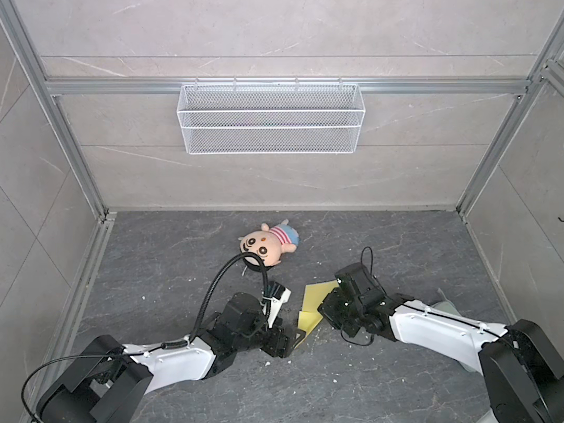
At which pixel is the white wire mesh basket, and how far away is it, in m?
(306, 124), 0.959 m
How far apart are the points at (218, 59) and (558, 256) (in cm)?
93.1
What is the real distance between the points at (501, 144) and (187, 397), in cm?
105.7
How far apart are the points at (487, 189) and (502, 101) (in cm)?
28.6
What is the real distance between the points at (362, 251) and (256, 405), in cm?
53.8
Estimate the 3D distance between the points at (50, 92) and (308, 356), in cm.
90.2
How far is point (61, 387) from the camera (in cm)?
47.4
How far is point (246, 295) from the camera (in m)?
0.730
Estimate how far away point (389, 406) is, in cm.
84.9
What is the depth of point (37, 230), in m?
0.941
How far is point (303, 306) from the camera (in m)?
0.983
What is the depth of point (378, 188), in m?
1.212
